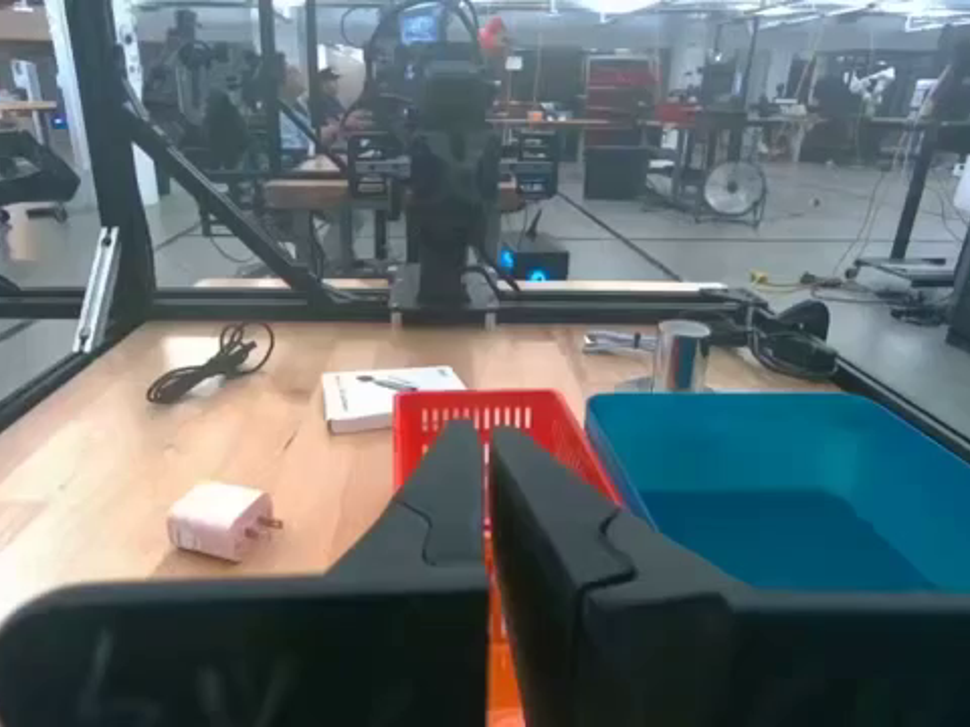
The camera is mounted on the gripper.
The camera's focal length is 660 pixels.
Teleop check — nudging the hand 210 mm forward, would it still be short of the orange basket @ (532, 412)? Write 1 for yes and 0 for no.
1
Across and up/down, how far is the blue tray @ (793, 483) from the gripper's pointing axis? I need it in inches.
right by 9.0, down by 6.8
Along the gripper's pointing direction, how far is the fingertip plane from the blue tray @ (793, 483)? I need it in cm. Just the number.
28.5
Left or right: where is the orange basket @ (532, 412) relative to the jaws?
right
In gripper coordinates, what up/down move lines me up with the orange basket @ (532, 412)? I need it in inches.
down by 5.3
